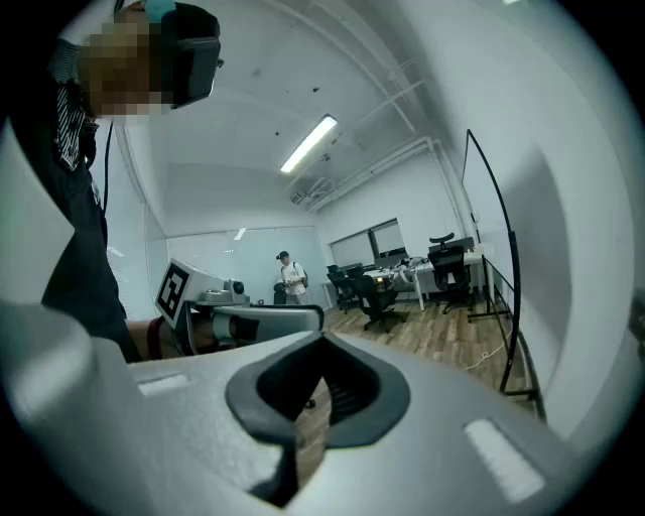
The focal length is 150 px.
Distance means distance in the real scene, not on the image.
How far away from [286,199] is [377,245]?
2.428 m

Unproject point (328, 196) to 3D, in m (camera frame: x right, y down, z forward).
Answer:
(0.010, -1.522, 3.436)

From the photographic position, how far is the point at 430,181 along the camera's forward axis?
2.215 meters

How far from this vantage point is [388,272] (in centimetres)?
258.3

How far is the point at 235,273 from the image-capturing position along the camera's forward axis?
8.432ft

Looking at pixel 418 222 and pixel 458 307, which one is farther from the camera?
pixel 418 222

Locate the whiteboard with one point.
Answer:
(502, 265)

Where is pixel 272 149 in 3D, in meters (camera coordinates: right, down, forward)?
(-0.981, -1.970, 2.262)

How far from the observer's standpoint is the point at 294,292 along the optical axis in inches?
98.30

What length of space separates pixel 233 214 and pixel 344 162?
248.4 centimetres

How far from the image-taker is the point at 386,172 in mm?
2693

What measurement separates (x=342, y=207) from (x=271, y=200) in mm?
1680

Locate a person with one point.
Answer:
(291, 276)

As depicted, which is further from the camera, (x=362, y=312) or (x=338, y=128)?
(x=362, y=312)

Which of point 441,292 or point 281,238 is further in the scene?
point 281,238

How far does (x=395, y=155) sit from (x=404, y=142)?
0.289 metres

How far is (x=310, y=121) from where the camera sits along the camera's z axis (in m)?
1.828

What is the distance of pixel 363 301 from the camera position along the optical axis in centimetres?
206.2

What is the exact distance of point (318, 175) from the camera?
3136mm
